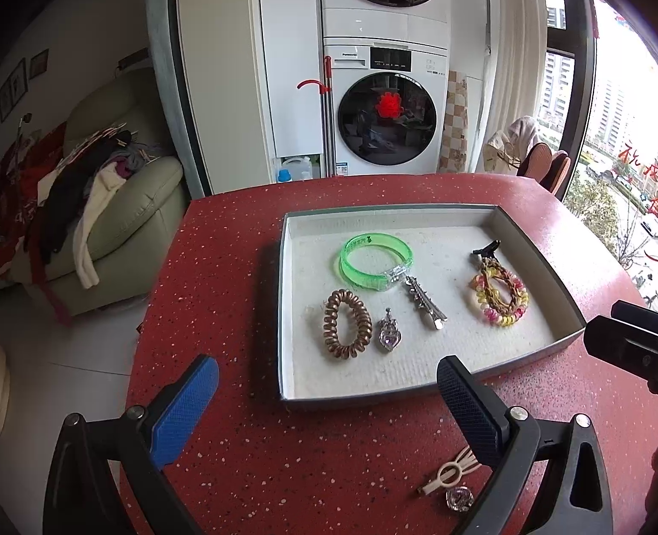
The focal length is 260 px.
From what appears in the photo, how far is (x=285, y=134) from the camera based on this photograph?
3.763ft

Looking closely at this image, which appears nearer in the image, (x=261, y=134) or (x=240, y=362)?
(x=240, y=362)

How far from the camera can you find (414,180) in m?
0.428

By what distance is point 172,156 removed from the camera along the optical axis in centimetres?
88.8

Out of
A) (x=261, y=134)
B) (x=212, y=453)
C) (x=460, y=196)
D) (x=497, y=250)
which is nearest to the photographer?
(x=212, y=453)

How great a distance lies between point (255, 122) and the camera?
81.3cm

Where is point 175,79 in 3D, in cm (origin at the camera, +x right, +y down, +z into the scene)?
(-54.0, -67.9, 63.6)

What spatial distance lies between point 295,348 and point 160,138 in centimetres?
122.1

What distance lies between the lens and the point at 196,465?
5.31 inches

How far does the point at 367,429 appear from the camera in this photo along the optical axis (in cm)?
15.8

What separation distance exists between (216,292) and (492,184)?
20.14 inches

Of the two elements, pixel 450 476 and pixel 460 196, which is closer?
pixel 450 476

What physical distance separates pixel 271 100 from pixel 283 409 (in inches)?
48.79

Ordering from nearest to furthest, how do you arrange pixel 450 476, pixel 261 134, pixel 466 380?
pixel 466 380 → pixel 450 476 → pixel 261 134

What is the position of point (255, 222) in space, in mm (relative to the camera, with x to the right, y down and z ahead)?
(-100, -62, 347)

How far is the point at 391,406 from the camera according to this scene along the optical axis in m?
0.170

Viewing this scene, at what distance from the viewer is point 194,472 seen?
131mm

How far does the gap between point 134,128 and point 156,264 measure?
73.4 cm

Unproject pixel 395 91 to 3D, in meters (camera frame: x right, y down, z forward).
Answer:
(0.305, -0.815, 0.985)

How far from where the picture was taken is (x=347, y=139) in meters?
1.151

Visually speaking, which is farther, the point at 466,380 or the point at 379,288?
the point at 379,288

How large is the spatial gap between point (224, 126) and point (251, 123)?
10.1 cm

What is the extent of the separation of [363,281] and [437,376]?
0.144m
